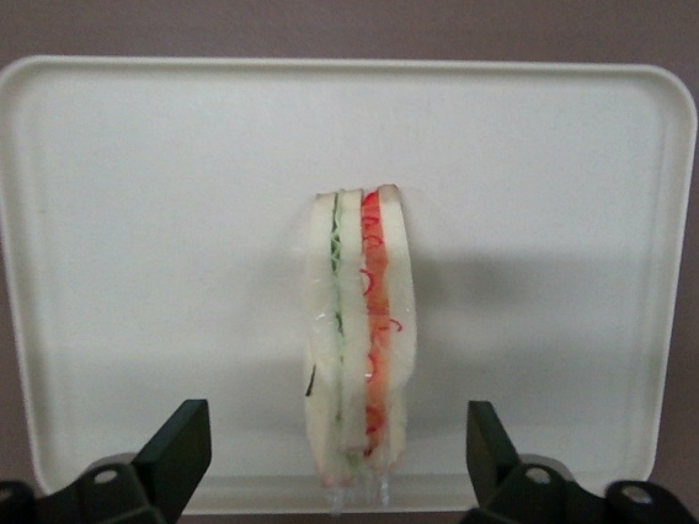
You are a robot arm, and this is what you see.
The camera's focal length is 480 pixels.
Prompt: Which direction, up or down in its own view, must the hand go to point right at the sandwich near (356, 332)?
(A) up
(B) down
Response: A

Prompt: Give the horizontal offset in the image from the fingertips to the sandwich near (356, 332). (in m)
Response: 0.003 metres right

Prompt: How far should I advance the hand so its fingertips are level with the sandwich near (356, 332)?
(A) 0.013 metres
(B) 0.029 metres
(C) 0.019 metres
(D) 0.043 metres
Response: D

